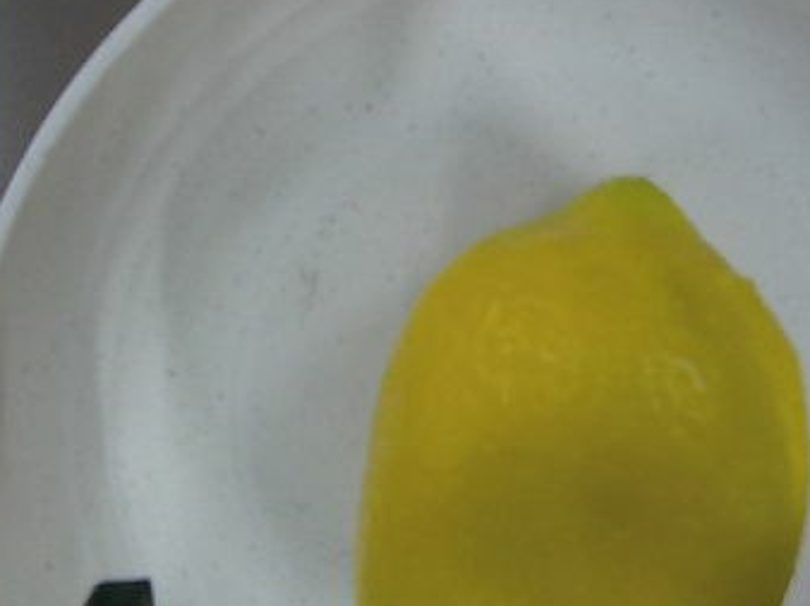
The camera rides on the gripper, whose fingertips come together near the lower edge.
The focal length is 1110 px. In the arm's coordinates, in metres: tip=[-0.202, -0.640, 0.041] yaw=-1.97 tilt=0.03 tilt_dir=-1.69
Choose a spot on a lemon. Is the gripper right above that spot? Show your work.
Lemon: pixel (588, 482)
Spot straight below the gripper: (487, 597)
Gap right in the image: about 0.011 m
Gap up in the image: about 0.024 m
Image right, in the arm's axes = (cos(yaw), sin(yaw)) = (cos(-1.97), sin(-1.97)) = (-0.389, -0.921)
Image up, in the arm's axes = (-sin(yaw), cos(yaw)) = (0.921, -0.389)
Move = gap right * image right + gap up * image up = 0.011 * (-0.389, -0.921) + 0.024 * (0.921, -0.389) = (0.018, -0.019) m
Target = tip + move = (-0.202, -0.640) + (0.018, -0.019) = (-0.184, -0.659) m
Length of the move = sqrt(0.018^2 + (-0.019)^2) = 0.026 m
Lined up (within 0.02 m)? 0.026 >= 0.02, so no
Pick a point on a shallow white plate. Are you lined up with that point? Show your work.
Shallow white plate: pixel (233, 221)
Spot straight below the gripper: (487, 597)
Gap right in the image: about -0.038 m
Gap up in the image: about 0.051 m
Image right, in the arm's axes = (cos(yaw), sin(yaw)) = (cos(-1.97), sin(-1.97)) = (-0.389, -0.921)
Image up, in the arm's axes = (-sin(yaw), cos(yaw)) = (0.921, -0.389)
Move = gap right * image right + gap up * image up = -0.038 * (-0.389, -0.921) + 0.051 * (0.921, -0.389) = (0.062, 0.015) m
Target = tip + move = (-0.202, -0.640) + (0.062, 0.015) = (-0.140, -0.625) m
Length of the move = sqrt(0.062^2 + 0.015^2) = 0.064 m
Lined up (within 0.02 m)? 0.064 >= 0.02, so no
